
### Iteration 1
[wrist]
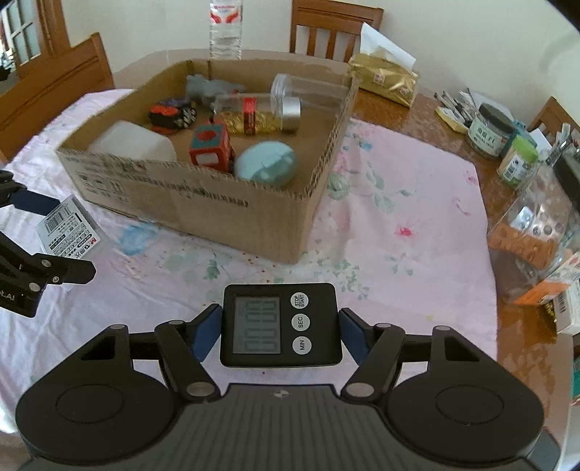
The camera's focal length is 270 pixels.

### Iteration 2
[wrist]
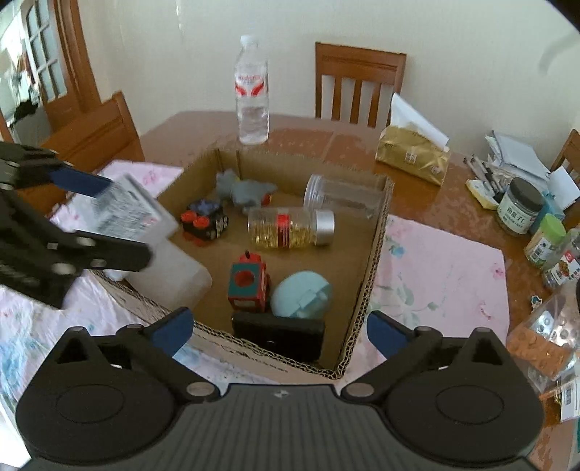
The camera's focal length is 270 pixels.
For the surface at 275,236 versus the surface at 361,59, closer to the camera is the surface at 275,236.
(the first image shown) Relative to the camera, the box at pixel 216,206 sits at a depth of 6.9 inches.
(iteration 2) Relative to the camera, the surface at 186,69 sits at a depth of 47.2 inches.
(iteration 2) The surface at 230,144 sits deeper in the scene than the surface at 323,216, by 9.3 inches.
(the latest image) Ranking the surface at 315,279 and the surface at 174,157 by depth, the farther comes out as the surface at 174,157.
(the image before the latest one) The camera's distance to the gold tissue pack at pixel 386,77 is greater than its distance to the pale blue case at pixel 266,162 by 6.1 inches.
